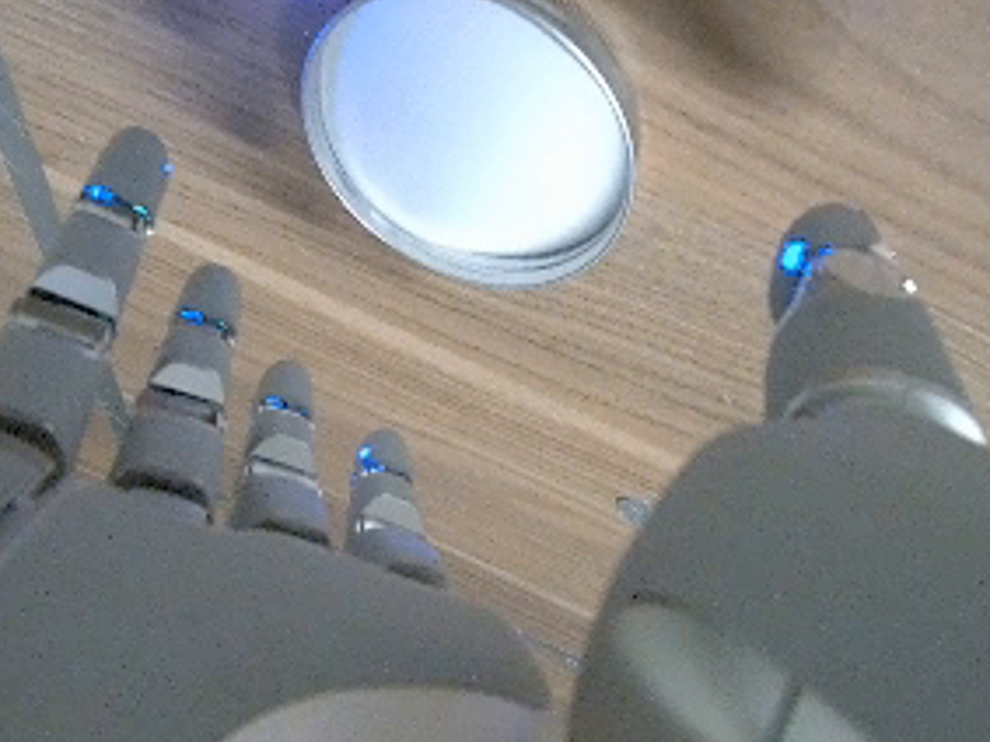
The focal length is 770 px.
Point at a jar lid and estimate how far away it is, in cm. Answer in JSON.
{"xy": [470, 124], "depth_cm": 18.3}
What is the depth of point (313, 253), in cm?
25.8
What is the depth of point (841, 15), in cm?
14.1
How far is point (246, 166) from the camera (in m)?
0.237
